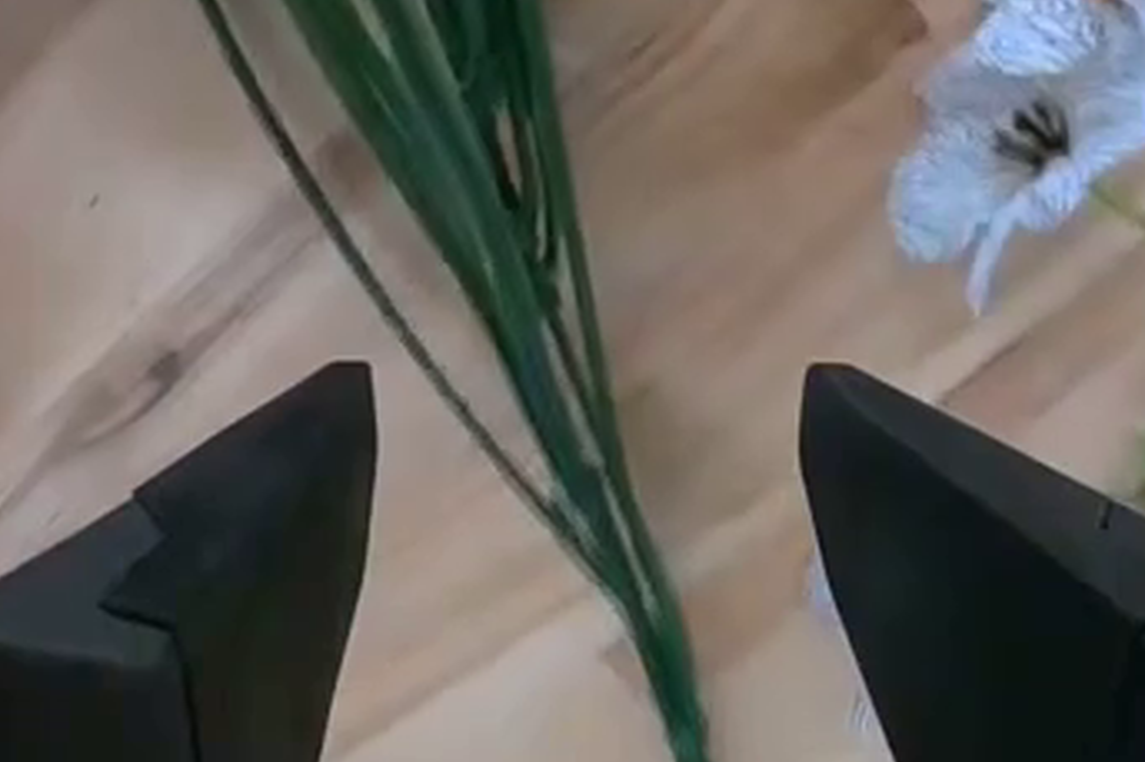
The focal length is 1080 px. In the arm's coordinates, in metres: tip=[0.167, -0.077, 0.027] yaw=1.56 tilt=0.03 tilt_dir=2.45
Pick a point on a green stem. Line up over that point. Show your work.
Green stem: pixel (427, 124)
Spot straight below the gripper: (570, 266)
Error right in the image ≈ -0.019 m
Error up in the image ≈ 0.022 m
Image right, in the arm's axes = (cos(yaw), sin(yaw)) = (cos(1.56), sin(1.56)) = (0.011, 1.000)
Image up, in the arm's axes = (-sin(yaw), cos(yaw)) = (-1.000, 0.011)
Move = error right · image right + error up · image up = -0.019 · (0.011, 1.000) + 0.022 · (-1.000, 0.011) = (-0.022, -0.019) m
New position = tip + move = (0.167, -0.077) + (-0.022, -0.019) = (0.145, -0.096) m
Length of the move = √((-0.022)² + (-0.019)²) = 0.029 m
Already lined up (within 0.02 m)? 0.029 ≥ 0.02, so no
